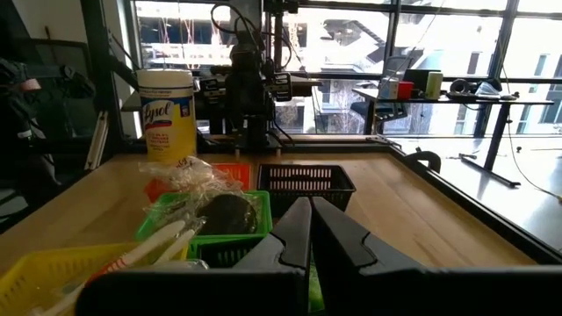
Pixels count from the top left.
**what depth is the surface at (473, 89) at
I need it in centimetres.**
273.7 centimetres

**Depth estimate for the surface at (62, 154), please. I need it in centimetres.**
71.1 centimetres

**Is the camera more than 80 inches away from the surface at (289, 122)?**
Yes

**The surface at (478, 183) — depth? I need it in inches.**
109.0 inches

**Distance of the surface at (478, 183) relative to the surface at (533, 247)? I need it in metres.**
2.848 metres

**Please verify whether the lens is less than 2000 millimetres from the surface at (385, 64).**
No

